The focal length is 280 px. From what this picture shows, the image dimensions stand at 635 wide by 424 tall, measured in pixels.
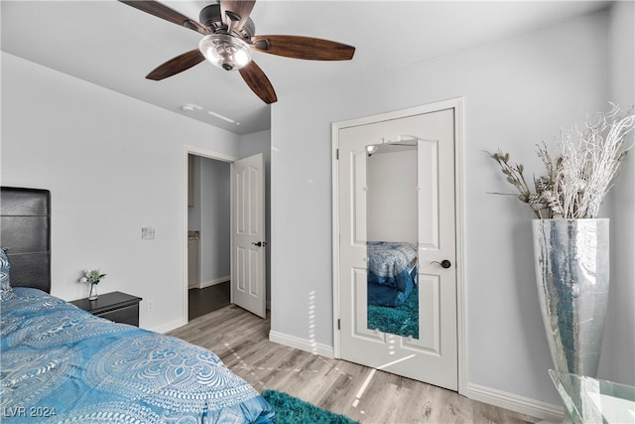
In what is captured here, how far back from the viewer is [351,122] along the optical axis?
2.50 metres

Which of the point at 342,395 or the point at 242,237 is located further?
the point at 242,237

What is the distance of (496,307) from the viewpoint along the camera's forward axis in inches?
76.1

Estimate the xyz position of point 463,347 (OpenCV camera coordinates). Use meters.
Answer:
(1.06, 0.97, 2.02)

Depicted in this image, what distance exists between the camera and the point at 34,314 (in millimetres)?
1476

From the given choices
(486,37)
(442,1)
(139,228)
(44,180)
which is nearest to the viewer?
(442,1)

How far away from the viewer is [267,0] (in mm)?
1571

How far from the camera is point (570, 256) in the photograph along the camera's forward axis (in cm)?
152

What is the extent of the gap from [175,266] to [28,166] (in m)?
1.60

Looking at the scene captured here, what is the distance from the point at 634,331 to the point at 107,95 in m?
4.24

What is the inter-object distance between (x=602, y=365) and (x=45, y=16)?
3956mm

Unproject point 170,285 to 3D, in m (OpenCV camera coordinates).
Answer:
(-1.70, 0.85, 3.23)

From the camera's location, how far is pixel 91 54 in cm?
211

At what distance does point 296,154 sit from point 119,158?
1.76 metres

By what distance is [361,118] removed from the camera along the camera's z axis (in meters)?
2.46

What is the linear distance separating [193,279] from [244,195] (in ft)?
7.29

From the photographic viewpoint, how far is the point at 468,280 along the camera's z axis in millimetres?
2018

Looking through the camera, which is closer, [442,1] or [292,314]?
[442,1]

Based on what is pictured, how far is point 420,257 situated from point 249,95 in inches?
88.1

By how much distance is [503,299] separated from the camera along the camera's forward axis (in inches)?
75.3

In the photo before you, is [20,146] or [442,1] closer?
[442,1]

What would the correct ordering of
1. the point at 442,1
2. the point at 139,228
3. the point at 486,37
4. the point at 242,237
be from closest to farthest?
the point at 442,1, the point at 486,37, the point at 139,228, the point at 242,237

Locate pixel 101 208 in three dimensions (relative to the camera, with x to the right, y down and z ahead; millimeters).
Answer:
(-2039, -38, 2648)
